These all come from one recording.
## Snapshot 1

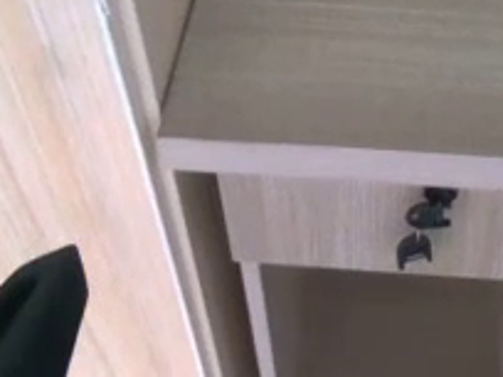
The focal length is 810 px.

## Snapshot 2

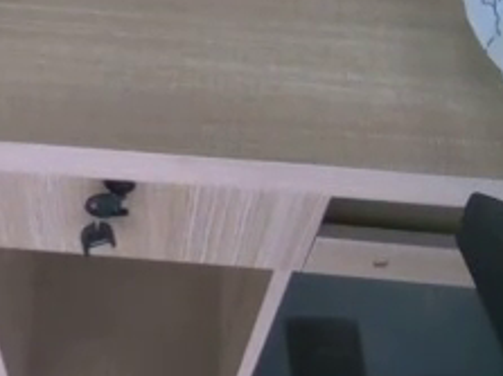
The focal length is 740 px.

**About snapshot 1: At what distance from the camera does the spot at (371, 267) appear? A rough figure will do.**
around 601 mm

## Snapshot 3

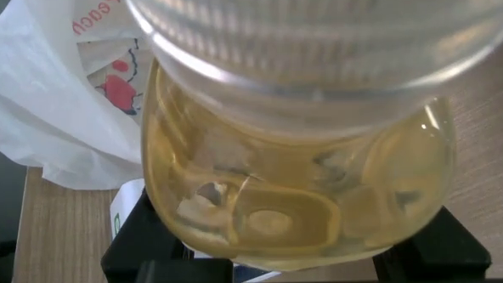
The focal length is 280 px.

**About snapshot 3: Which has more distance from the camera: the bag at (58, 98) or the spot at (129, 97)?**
the spot at (129, 97)

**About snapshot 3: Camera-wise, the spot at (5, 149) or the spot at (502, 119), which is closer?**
the spot at (5, 149)

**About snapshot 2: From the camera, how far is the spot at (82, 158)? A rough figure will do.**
around 469 mm

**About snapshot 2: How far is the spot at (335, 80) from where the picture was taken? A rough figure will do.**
around 538 mm

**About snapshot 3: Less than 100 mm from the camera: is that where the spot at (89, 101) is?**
no

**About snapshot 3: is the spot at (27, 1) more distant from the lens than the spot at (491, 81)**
no

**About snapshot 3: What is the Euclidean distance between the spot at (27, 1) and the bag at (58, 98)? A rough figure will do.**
around 74 mm

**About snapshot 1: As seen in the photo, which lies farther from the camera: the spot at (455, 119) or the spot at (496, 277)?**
the spot at (496, 277)

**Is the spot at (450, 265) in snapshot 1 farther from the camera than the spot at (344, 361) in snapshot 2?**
no

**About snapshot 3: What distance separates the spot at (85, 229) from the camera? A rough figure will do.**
around 220 mm

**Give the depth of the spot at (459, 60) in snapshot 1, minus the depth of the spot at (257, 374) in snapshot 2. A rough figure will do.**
-634 mm

